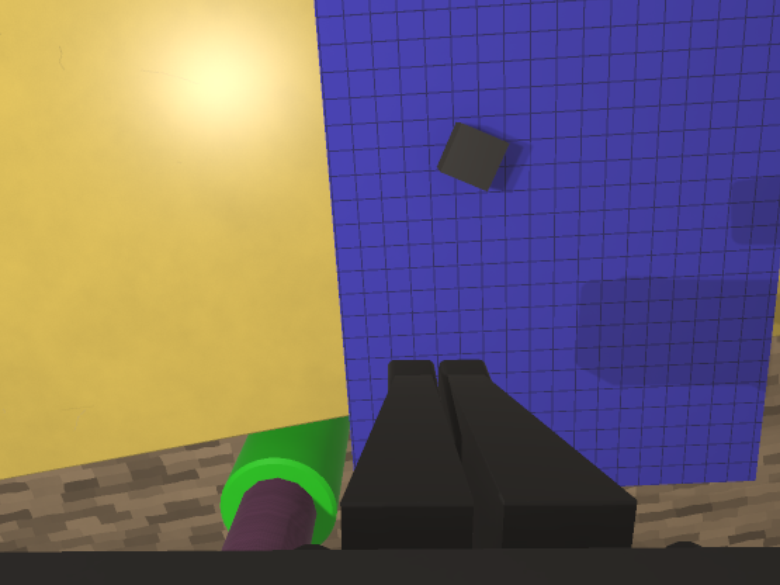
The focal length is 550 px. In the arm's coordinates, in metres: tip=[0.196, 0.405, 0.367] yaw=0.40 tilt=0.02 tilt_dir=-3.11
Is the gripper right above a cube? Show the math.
Cube: pixel (472, 156)
Spot straight below the gripper: (408, 194)
Gap right in the picture ≈ 0.039 m
Gap up in the picture ≈ 0.028 m
Picture right, in the arm's axes = (cos(yaw), sin(yaw)) = (cos(0.40), sin(0.40)) = (0.921, 0.389)
Picture up, in the arm's axes = (-sin(yaw), cos(yaw)) = (-0.389, 0.921)
Move = gap right · picture right + gap up · picture up = 0.039 · (0.921, 0.389) + 0.028 · (-0.389, 0.921) = (0.025, 0.041) m
Target = tip + move = (0.196, 0.405) + (0.025, 0.041) = (0.221, 0.446) m
Distance to move = √(0.025² + 0.041²) = 0.048 m
Lined up (within 0.02 m)? 0.048 ≥ 0.02, so no
